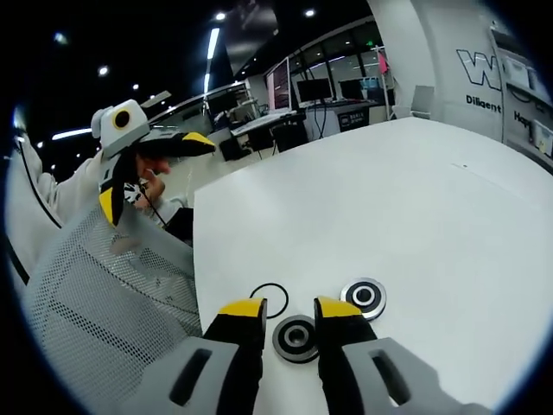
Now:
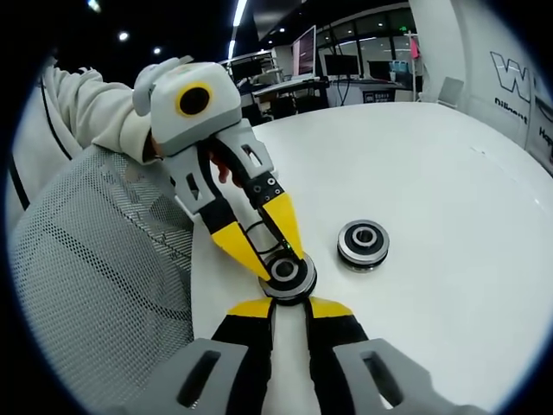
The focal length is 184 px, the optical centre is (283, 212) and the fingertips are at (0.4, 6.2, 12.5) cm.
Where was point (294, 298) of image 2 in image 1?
[306, 359]
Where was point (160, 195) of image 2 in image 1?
[154, 257]
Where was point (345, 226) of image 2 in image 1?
[344, 288]
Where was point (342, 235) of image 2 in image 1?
[343, 296]
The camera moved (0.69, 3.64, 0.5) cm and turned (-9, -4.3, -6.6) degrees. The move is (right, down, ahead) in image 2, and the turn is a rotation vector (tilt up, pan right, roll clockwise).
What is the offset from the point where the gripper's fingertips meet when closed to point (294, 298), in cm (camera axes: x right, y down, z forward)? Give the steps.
In image 1: (306, 359)
Lens distortion: too large to triangulate
Estimated depth ≈ 11.3 cm
Right of the camera ≈ 0.7 cm
Down from the camera ≈ 5.7 cm
Offset = (right, down, depth) − fingertips = (0.7, 5.7, 11.3) − (0.4, 6.2, 12.5) = (0.3, -0.5, -1.2) cm
Between the fingers? yes
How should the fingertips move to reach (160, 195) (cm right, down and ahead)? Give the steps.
In image 1: (154, 257)
Lens distortion: too large to triangulate
Estimated depth ≈ 24.5 cm
Right of the camera ≈ -19.8 cm
Down from the camera ≈ -2.7 cm
Offset = (right, down, depth) − fingertips = (-19.8, -2.7, 24.5) − (0.4, 6.2, 12.5) = (-20.2, -8.9, 12.0) cm
Between the fingers? no
